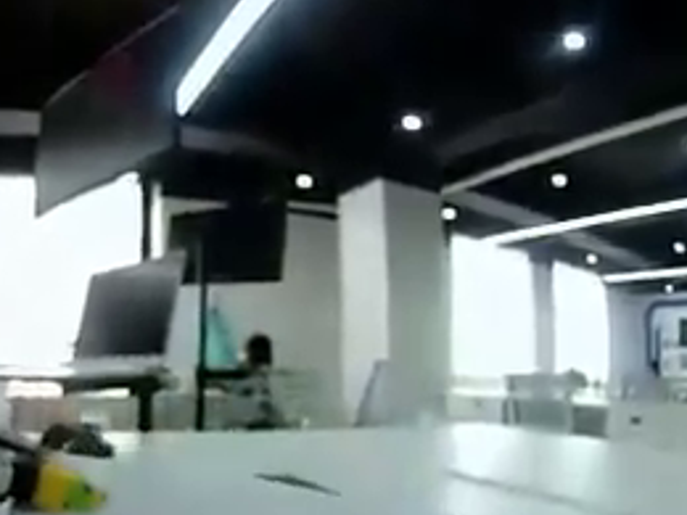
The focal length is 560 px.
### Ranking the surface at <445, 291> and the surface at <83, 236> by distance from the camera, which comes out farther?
The surface at <445, 291>

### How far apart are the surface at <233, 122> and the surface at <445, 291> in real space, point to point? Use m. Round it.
About 2.4 metres

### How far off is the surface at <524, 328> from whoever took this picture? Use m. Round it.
About 6.1 metres

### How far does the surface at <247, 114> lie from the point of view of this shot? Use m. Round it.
About 4.3 metres

